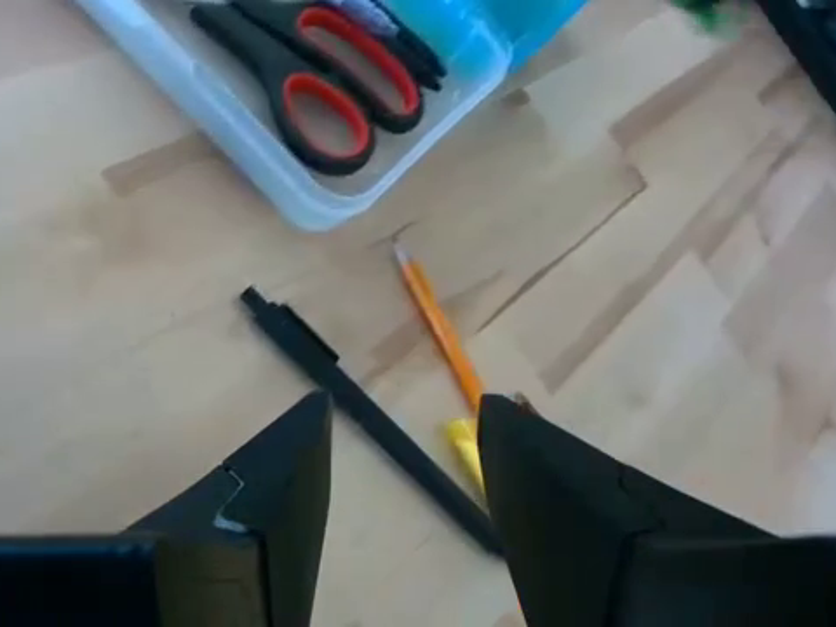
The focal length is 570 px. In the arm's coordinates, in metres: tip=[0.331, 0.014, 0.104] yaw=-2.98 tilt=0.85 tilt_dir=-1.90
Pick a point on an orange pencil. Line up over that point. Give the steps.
Orange pencil: pixel (436, 328)
Spot straight below the gripper: (250, 470)
Gap right in the picture ≈ 0.075 m
Gap up in the picture ≈ 0.061 m
Picture right, in the arm's axes = (cos(yaw), sin(yaw)) = (cos(-2.98), sin(-2.98)) = (-0.987, -0.161)
Picture up, in the arm's axes = (-sin(yaw), cos(yaw)) = (0.161, -0.987)
Move = gap right × picture right + gap up × picture up = 0.075 × (-0.987, -0.161) + 0.061 × (0.161, -0.987) = (-0.064, -0.072) m
Goal = tip + move = (0.331, 0.014) + (-0.064, -0.072) = (0.267, -0.058) m
Distance to move = √((-0.064)² + (-0.072)²) = 0.096 m
Lined up before the move (within 0.02 m)? 0.096 ≥ 0.02, so no
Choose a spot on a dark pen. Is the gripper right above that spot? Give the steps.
Dark pen: pixel (359, 418)
Spot straight below the gripper: (250, 470)
Gap right in the picture ≈ 0.040 m
Gap up in the picture ≈ 0.020 m
Picture right, in the arm's axes = (cos(yaw), sin(yaw)) = (cos(-2.98), sin(-2.98)) = (-0.987, -0.161)
Picture up, in the arm's axes = (-sin(yaw), cos(yaw)) = (0.161, -0.987)
Move = gap right × picture right + gap up × picture up = 0.040 × (-0.987, -0.161) + 0.020 × (0.161, -0.987) = (-0.036, -0.026) m
Goal = tip + move = (0.331, 0.014) + (-0.036, -0.026) = (0.295, -0.012) m
Distance to move = √((-0.036)² + (-0.026)²) = 0.044 m
Lined up (within 0.02 m)? 0.044 ≥ 0.02, so no
